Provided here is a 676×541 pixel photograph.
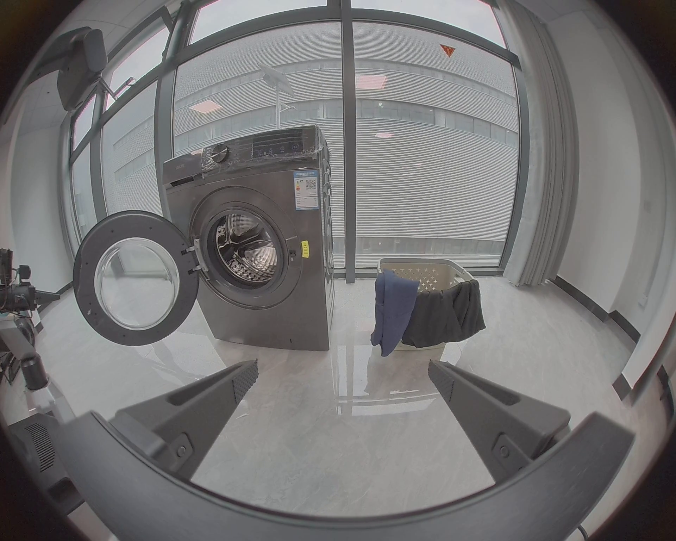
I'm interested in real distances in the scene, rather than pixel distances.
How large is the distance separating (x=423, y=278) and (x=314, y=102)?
127.1cm

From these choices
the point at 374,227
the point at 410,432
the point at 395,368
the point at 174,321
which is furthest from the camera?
the point at 374,227

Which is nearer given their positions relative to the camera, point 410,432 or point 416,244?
point 410,432

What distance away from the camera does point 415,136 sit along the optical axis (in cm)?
103.0

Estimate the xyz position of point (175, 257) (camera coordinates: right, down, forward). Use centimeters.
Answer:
(-56.2, -4.4, 50.2)

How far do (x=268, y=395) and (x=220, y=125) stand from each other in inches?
66.17

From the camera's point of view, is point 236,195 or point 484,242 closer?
point 236,195

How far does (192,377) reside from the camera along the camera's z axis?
1.927 ft

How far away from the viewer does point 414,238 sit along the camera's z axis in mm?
1345

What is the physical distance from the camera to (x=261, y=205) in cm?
51.2

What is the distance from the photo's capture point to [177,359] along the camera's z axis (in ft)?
2.154

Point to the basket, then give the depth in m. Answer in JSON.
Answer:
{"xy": [422, 271], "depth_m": 0.836}

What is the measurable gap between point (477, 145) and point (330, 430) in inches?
74.40

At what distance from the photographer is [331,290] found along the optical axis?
0.808 meters

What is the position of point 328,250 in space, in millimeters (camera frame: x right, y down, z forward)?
(-37, -76, 690)

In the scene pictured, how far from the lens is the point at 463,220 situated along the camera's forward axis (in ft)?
4.164

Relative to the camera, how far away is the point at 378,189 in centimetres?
120.1

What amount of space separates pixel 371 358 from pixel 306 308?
0.361 meters
